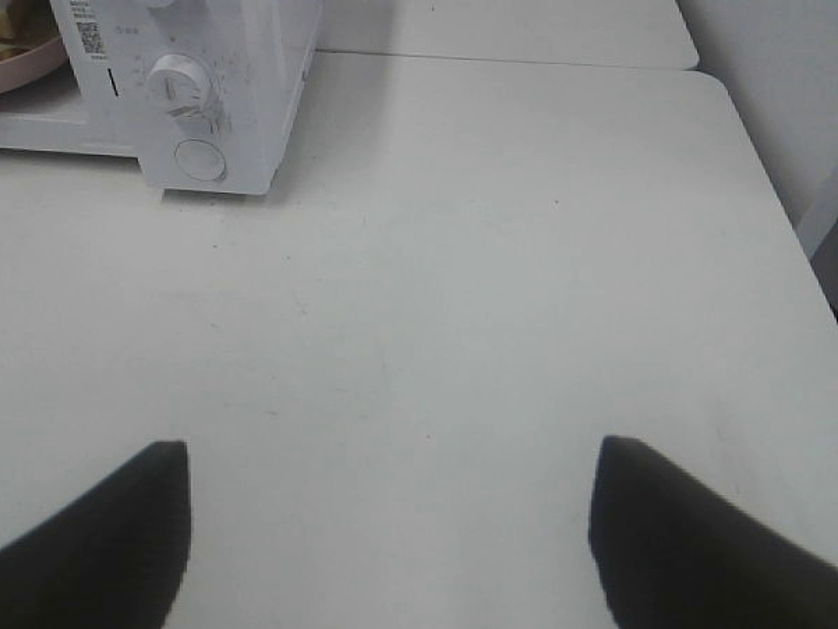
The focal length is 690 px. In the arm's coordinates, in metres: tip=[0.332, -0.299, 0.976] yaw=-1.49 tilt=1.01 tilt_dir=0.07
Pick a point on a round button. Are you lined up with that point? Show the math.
Round button: at (201, 161)
Going straight down, the gripper lands: below the image
Gap right in the image ≈ -0.126 m
Gap up in the image ≈ 0.344 m
Image right, in the arm's axes = (cos(yaw), sin(yaw)) = (cos(-1.49), sin(-1.49)) = (0.081, -0.997)
Image up, in the arm's axes = (-sin(yaw), cos(yaw)) = (0.997, 0.081)
Move = gap right × image right + gap up × image up = -0.126 × (0.081, -0.997) + 0.344 × (0.997, 0.081) = (0.333, 0.153) m
Target = tip + move = (0.332, -0.299) + (0.333, 0.153) = (0.665, -0.146) m
Length of the move = √(0.333² + 0.153²) = 0.366 m
Lined up (within 0.02 m)? 0.366 ≥ 0.02, so no
